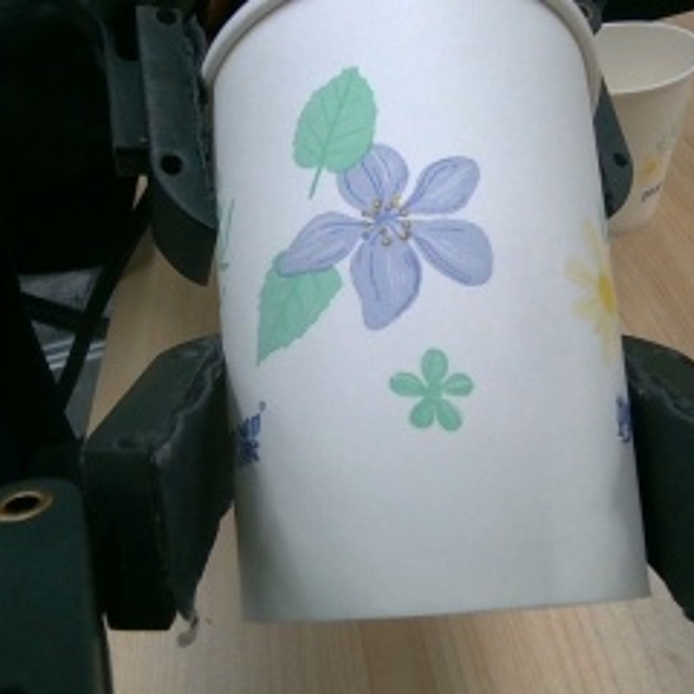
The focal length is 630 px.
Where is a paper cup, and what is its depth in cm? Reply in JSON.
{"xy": [438, 478], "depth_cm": 6.8}
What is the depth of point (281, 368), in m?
0.08
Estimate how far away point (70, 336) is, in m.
1.31
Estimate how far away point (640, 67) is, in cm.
30.6
